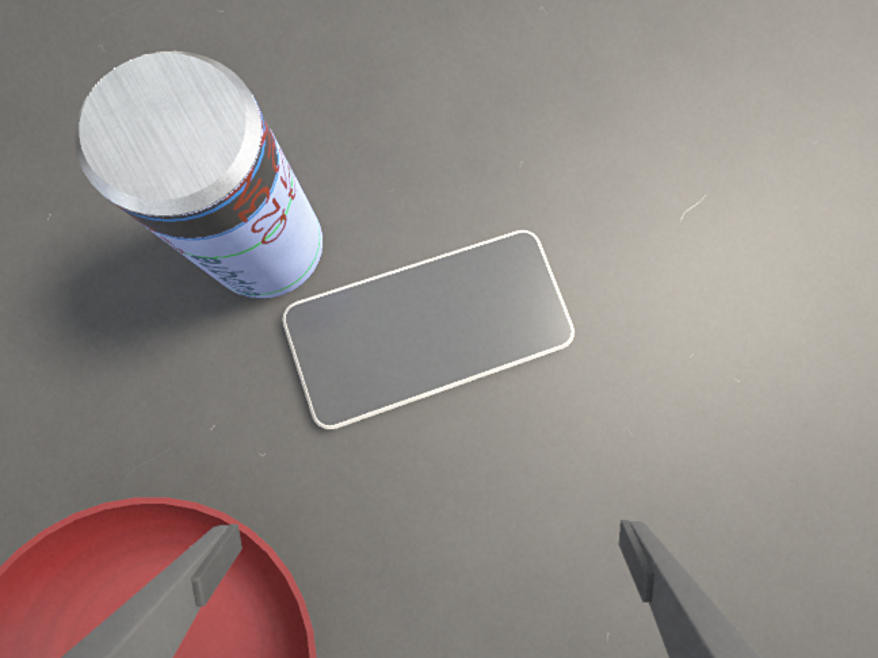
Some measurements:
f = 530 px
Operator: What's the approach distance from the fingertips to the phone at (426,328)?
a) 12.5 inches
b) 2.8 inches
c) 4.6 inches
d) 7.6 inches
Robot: d
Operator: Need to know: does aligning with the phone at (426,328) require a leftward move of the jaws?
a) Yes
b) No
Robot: a
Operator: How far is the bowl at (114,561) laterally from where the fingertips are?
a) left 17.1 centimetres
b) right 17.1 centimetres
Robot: a
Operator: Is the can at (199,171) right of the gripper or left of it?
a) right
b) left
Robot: b
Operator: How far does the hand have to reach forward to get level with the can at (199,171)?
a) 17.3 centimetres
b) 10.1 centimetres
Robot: b
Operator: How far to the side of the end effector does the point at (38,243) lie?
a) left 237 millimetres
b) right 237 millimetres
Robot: a
